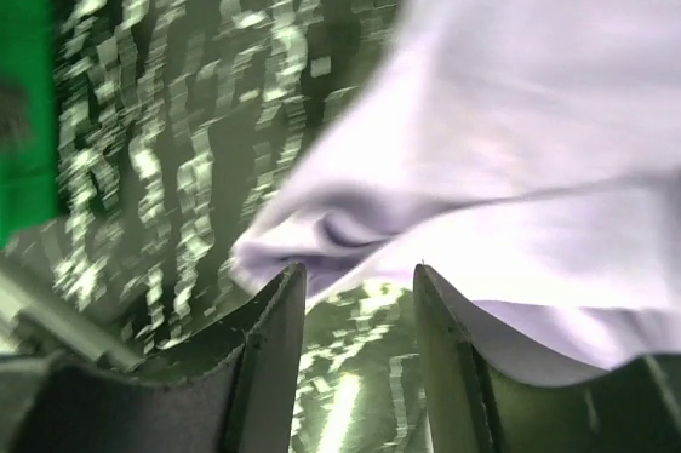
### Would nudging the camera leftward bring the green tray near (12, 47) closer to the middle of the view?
yes

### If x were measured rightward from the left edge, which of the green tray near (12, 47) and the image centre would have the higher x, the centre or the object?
the centre

